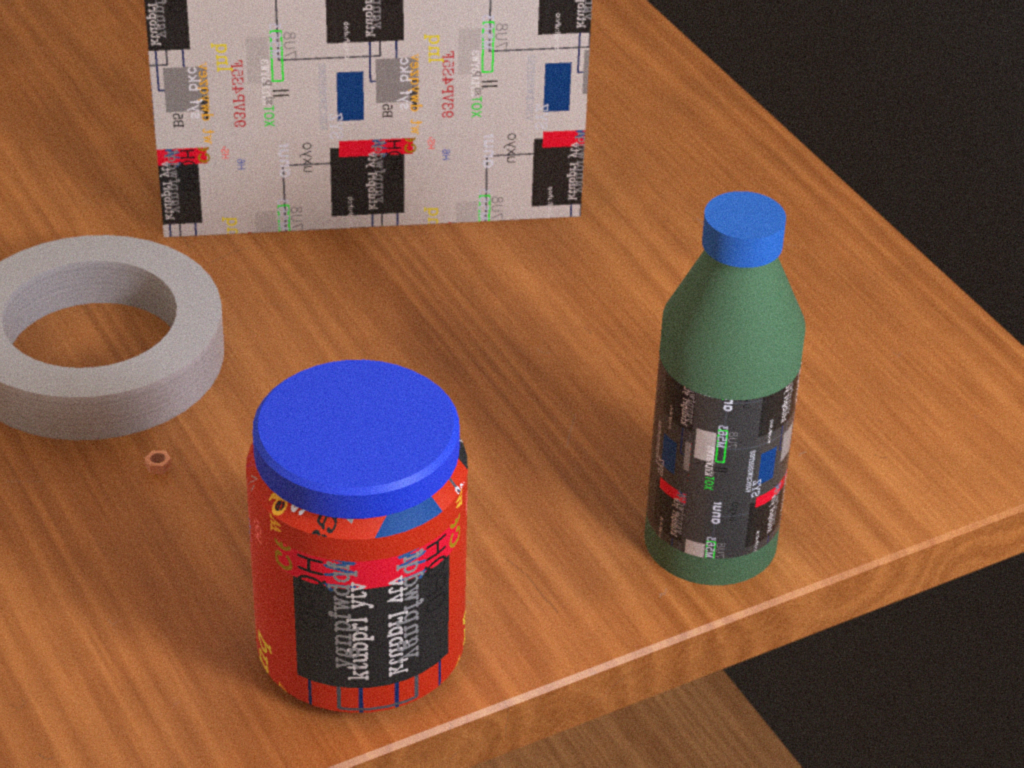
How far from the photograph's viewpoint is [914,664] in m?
1.64

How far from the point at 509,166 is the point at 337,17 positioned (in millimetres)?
116

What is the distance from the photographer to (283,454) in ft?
2.79

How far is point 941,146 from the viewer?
4.685 feet

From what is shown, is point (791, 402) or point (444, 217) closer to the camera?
point (791, 402)

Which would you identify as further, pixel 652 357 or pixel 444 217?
pixel 444 217

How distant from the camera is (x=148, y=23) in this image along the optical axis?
1065mm

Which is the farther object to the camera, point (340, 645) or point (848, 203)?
point (848, 203)

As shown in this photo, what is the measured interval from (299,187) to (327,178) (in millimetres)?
14

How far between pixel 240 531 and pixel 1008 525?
0.32 m

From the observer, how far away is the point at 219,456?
40.24 inches

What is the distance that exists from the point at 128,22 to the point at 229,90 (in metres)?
0.22

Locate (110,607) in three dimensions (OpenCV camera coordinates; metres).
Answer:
(-0.159, 0.088, 0.952)

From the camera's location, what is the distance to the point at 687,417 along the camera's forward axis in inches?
36.22

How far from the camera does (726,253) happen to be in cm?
88.1

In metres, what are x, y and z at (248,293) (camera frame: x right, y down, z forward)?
(-0.121, -0.042, 1.109)

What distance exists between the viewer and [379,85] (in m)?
1.10
